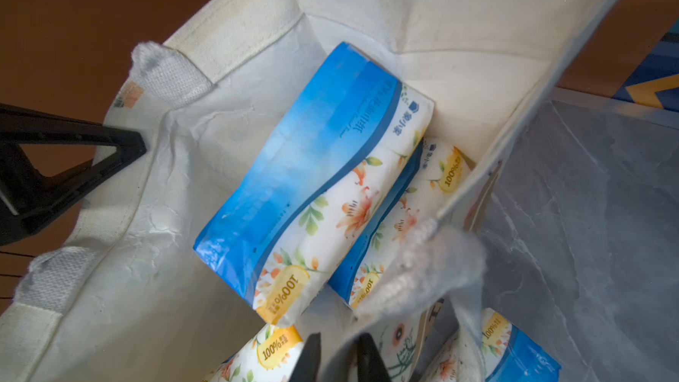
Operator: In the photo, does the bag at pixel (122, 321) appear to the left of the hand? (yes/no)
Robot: yes
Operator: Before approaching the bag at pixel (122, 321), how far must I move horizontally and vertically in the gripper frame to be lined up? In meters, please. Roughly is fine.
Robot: 0.16 m left / 0.07 m down
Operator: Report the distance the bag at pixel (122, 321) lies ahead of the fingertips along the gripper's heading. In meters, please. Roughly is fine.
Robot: 0.07 m
